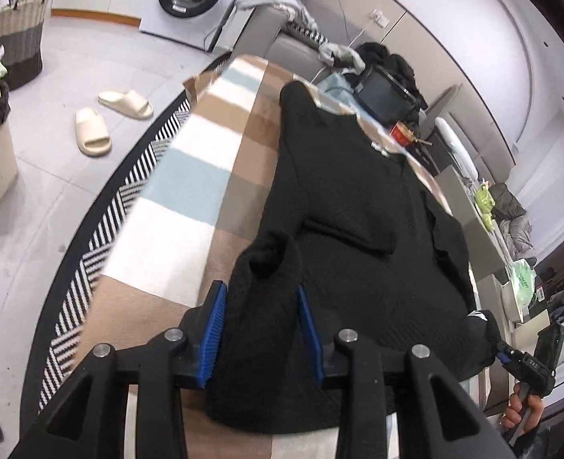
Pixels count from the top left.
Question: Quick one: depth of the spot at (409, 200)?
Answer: 39.0 cm

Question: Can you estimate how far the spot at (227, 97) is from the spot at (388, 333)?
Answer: 32.4 cm

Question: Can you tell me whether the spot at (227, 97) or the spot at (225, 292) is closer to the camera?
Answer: The spot at (225, 292)

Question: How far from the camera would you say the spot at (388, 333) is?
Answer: 19.9 cm

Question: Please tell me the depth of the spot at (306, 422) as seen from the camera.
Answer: 12.4 cm

